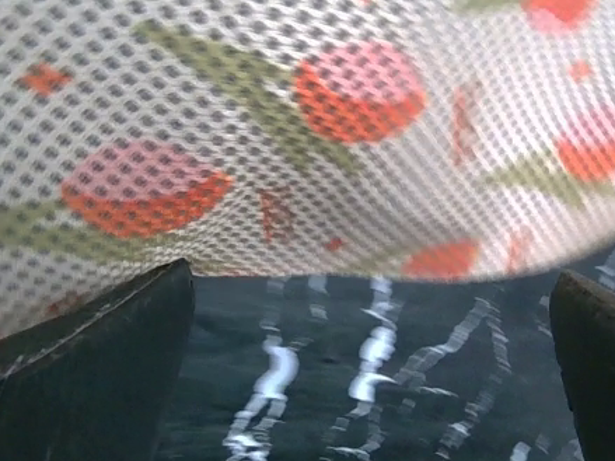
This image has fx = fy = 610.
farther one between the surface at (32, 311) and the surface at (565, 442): surface at (565, 442)
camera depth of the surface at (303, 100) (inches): 4
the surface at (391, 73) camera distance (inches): 5
